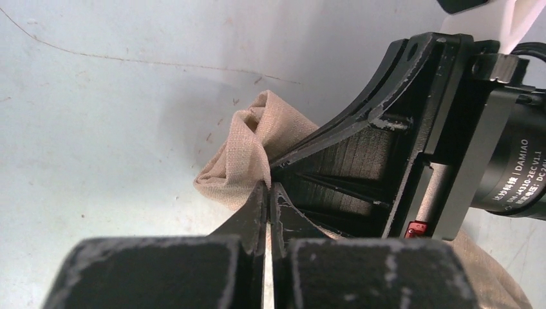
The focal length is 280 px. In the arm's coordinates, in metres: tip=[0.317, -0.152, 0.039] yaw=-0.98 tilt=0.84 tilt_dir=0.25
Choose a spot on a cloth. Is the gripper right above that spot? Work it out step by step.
Cloth: pixel (270, 125)
Spot straight below the gripper: (255, 178)
Offset right in the picture: about -0.002 m
Offset up in the picture: about 0.034 m
Picture right, in the arm's axes = (cos(yaw), sin(yaw)) = (cos(-0.98), sin(-0.98)) = (0.557, -0.830)
Picture up, in the arm's axes = (-sin(yaw), cos(yaw)) = (0.830, 0.557)
Move = offset right * picture right + offset up * picture up = -0.002 * (0.557, -0.830) + 0.034 * (0.830, 0.557) = (0.027, 0.021) m
Goal = tip + move = (0.317, -0.152) + (0.027, 0.021) = (0.344, -0.131) m
Distance to move = sqrt(0.027^2 + 0.021^2) = 0.034 m
Lined up (within 0.02 m)? 0.034 >= 0.02, so no
